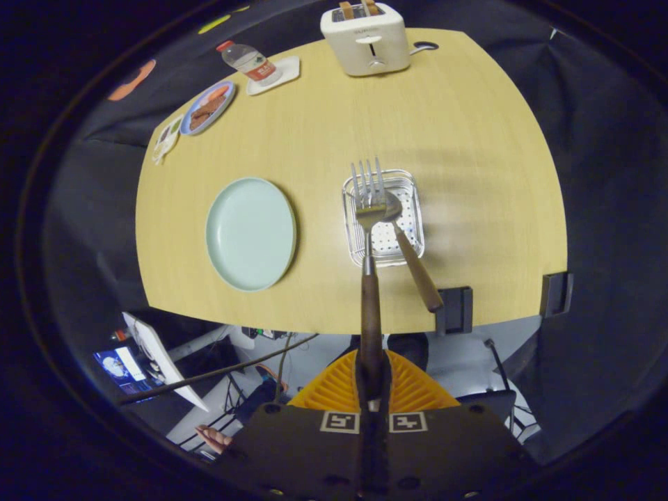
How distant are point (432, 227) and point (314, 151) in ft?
0.75

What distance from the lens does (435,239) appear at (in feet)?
0.91

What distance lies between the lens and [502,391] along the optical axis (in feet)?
1.43

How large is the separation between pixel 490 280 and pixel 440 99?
34.5 centimetres

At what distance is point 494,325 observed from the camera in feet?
2.97

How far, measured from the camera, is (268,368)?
1.47 meters

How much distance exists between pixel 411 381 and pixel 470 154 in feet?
1.07

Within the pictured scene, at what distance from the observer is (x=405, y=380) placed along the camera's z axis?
91mm

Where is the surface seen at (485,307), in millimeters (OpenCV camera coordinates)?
(214, 95, 259)

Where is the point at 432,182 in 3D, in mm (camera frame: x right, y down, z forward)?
(131, -109, 274)

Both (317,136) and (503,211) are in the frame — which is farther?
(317,136)

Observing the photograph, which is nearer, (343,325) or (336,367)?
(336,367)

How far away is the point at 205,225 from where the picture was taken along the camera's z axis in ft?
1.25

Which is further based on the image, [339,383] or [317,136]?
[317,136]

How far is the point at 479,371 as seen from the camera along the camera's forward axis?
93.2 cm

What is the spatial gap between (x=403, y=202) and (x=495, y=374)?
55.89 inches

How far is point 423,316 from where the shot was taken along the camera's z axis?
296 millimetres

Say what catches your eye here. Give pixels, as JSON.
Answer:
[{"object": "fork", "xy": [369, 209]}, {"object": "leaning spoon", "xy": [412, 261]}, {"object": "wire cutlery holder", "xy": [415, 209]}]
